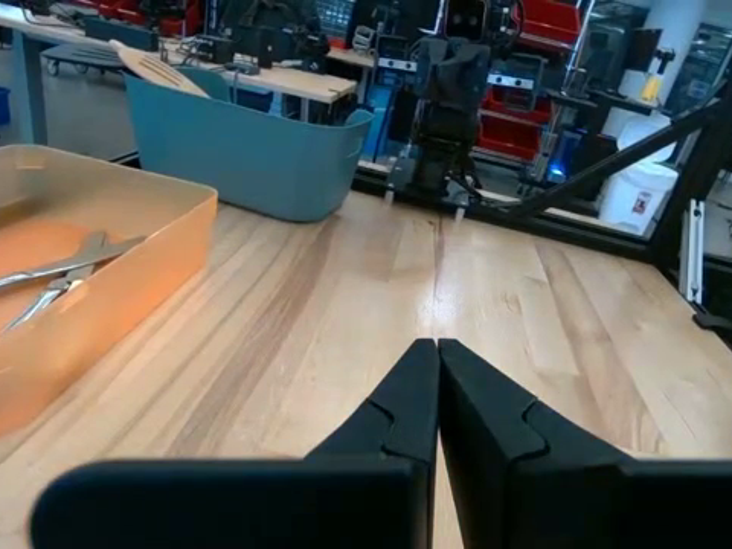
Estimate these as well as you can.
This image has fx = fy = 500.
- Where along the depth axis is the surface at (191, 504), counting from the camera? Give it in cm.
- 4 cm.
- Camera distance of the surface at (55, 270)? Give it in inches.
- Around 15 in.
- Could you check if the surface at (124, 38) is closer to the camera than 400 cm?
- Yes.
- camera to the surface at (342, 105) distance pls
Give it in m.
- Approximately 2.39 m.
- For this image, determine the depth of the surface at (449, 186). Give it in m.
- It's roughly 0.75 m from the lens.
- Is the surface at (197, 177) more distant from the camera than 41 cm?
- Yes.
